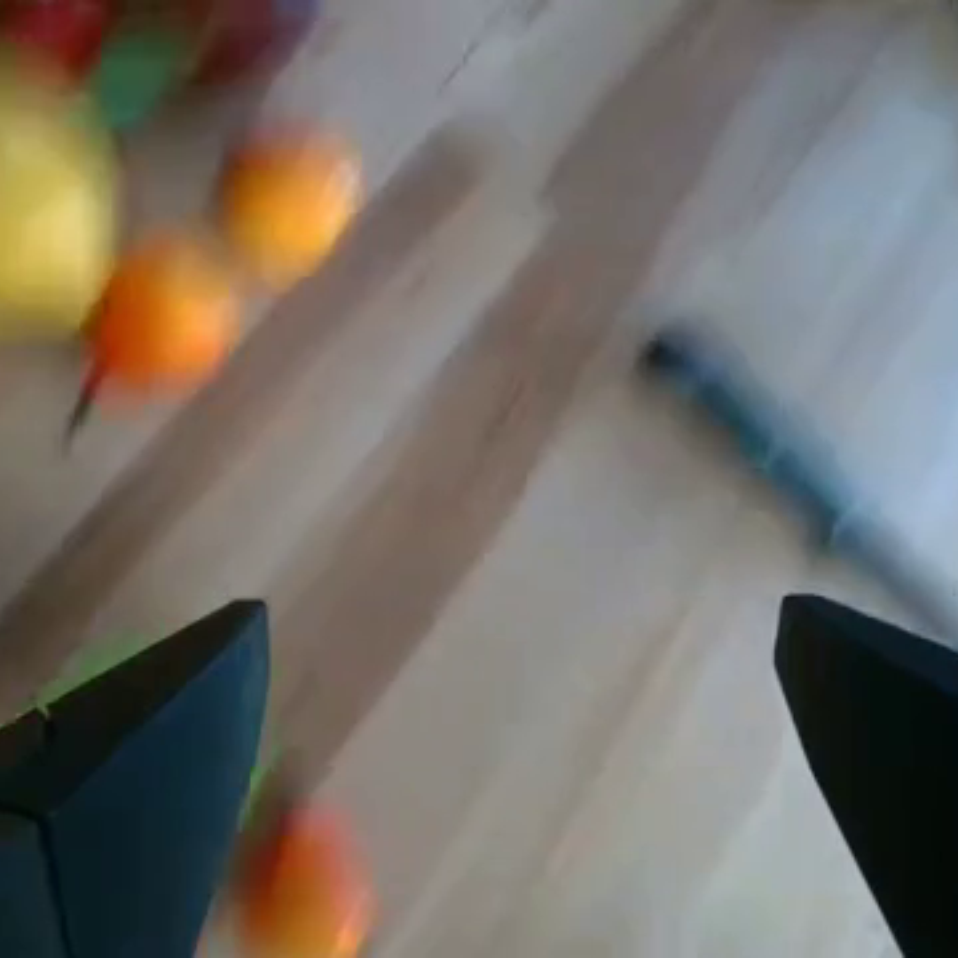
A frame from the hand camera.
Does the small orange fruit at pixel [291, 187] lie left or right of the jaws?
Left, that's it.

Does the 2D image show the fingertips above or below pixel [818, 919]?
The fingertips appear above pixel [818, 919] in the 2D image.

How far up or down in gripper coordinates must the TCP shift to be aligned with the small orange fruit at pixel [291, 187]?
It's 0.049 metres up.

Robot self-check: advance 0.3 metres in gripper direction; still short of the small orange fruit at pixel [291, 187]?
no

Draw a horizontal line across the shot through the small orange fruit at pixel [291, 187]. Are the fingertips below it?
Yes.

